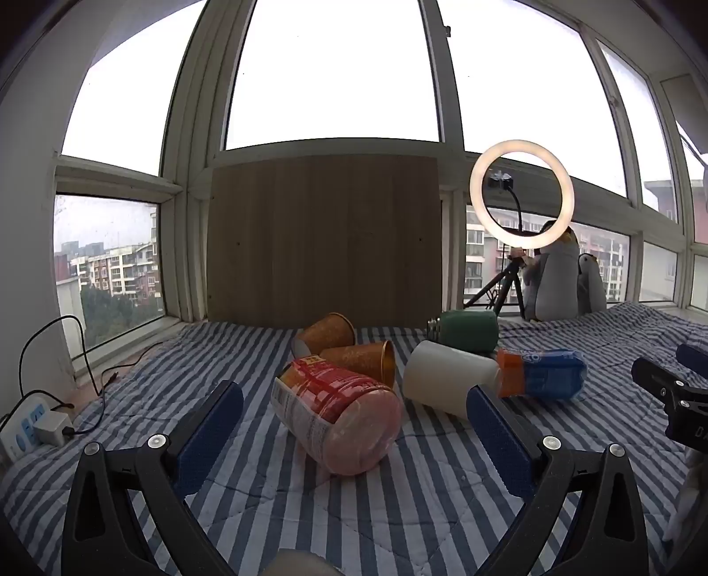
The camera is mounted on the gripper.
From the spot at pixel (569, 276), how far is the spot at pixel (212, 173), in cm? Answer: 99.4 centimeters
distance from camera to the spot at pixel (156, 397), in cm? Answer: 27.7 centimeters
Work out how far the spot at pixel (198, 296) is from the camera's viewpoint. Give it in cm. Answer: 66.3 centimeters
